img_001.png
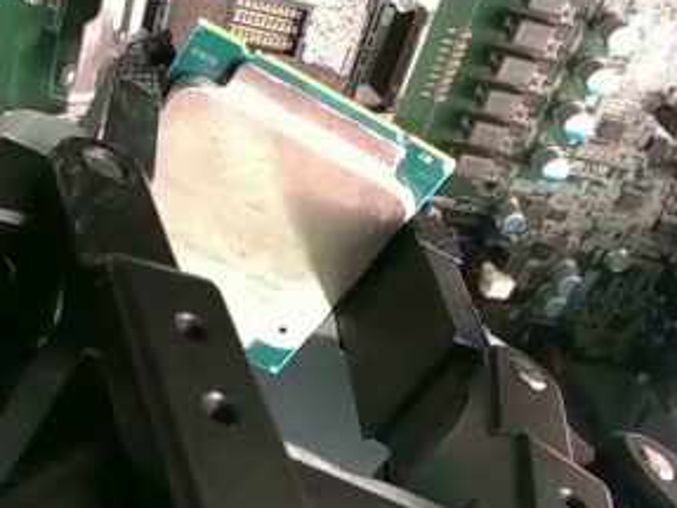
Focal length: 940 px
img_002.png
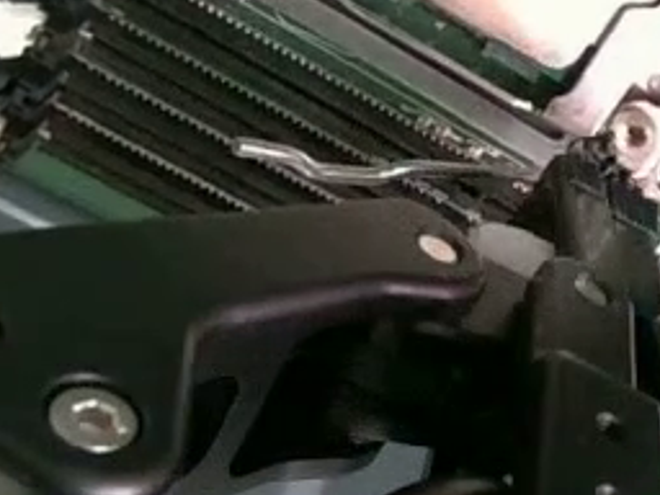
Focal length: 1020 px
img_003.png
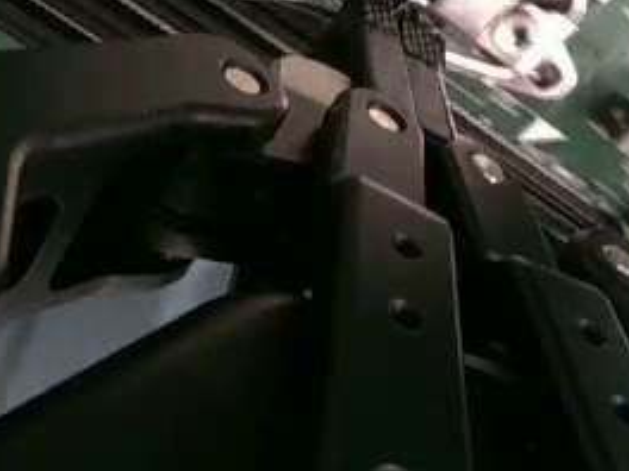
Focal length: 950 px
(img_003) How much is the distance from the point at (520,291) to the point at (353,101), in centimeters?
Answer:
They're about 3.5 cm apart.
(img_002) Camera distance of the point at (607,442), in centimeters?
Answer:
The point at (607,442) sits about 8.8 cm away.
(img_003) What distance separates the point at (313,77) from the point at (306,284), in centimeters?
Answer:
I'd say 4.3 cm.
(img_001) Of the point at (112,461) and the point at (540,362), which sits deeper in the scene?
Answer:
Farther: the point at (540,362)
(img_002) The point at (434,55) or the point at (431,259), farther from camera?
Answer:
The point at (434,55) lies farther out.
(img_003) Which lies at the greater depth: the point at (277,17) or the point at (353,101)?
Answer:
The point at (277,17) is farther.
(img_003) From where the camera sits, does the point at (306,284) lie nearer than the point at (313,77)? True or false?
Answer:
true
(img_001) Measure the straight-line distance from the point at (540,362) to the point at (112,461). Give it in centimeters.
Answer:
About 26.0 cm, straight-line.
